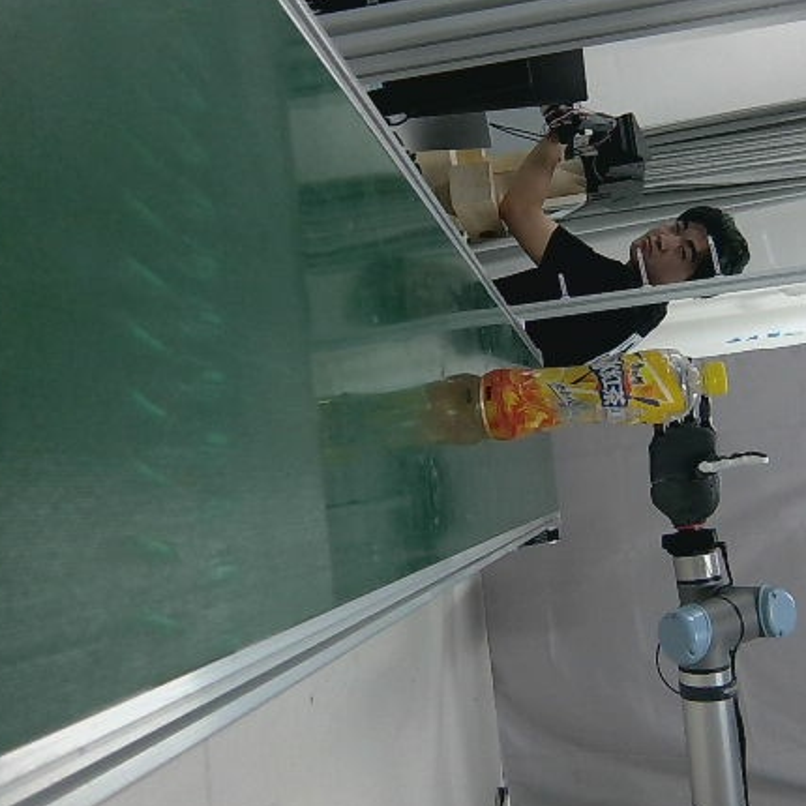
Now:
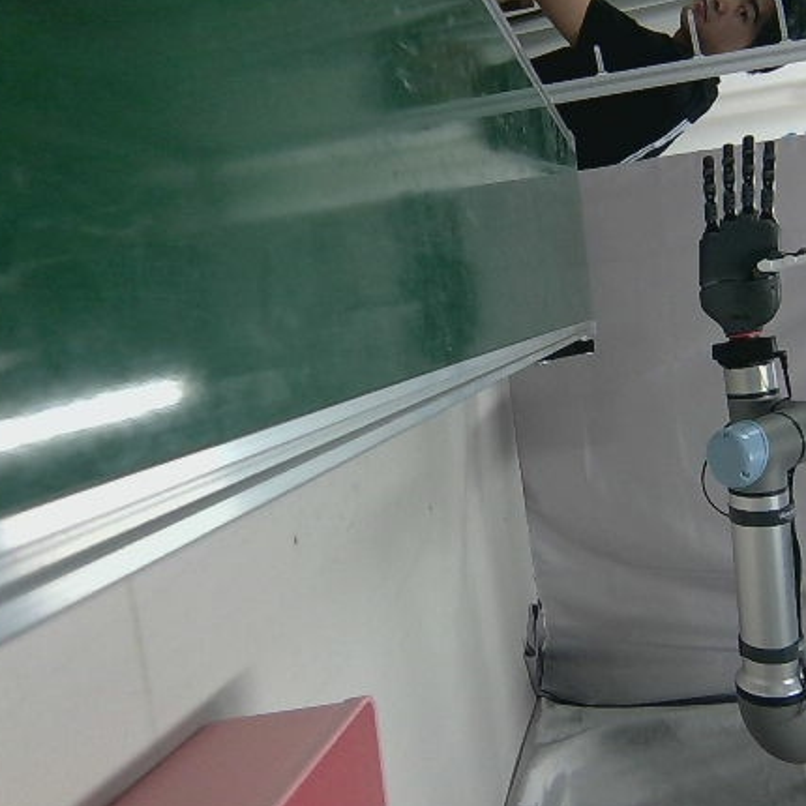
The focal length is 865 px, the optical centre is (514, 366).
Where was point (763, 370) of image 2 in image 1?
[707, 558]
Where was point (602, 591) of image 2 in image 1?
[566, 774]
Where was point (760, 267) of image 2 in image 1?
[700, 468]
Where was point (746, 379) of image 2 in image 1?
[693, 566]
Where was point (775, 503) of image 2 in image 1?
[719, 679]
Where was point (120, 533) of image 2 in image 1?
[337, 633]
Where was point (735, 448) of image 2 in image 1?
[683, 629]
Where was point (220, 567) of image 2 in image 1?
[260, 714]
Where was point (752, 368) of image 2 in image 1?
[697, 556]
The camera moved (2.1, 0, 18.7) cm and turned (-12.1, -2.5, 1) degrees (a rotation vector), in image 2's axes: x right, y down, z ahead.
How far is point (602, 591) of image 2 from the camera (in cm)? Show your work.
Same point in image 1: (566, 774)
Lens distortion: small
Corrected for the turn = (566, 774) rotated by (12.1, 2.5, -1) degrees = (604, 568)
Parallax in y = 568 - 591 = -23 px
Pixels from centre = 568 - 366 = 202 px
Depth = (focal length * move down - pixels from centre * move ahead) / parallax = (865 * 0 - 202 * 18.7) / (-23) = (0 - 3777.4) / (-23) = -3777.4 / (-23) = 164.2 cm
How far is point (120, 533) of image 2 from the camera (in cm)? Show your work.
Same point in image 1: (337, 633)
Lens distortion: small
Corrected for the turn = (337, 633) rotated by (12.1, 2.5, -1) degrees = (385, 444)
Parallax in x = 385 - 120 = 265 px
Pixels from centre = 385 - 514 = -129 px
Depth = (focal length * move right - pixels from centre * move ahead) / parallax = (865 * 2.1 - (-129) * 18.7) / 265 = (1816.5 - (-2412.3)) / 265 = 4228.8 / 265 = 16.0 cm
